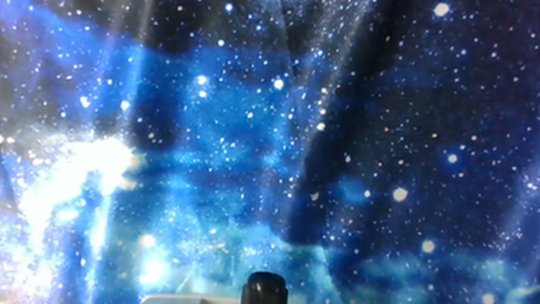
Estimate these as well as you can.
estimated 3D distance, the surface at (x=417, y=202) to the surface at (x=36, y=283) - 25.6 cm
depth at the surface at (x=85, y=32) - 38.5 cm
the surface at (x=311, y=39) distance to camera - 37.8 cm
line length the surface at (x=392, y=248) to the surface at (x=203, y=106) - 15.0 cm
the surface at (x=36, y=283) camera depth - 40.4 cm
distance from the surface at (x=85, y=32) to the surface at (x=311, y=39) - 14.1 cm
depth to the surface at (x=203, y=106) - 38.6 cm
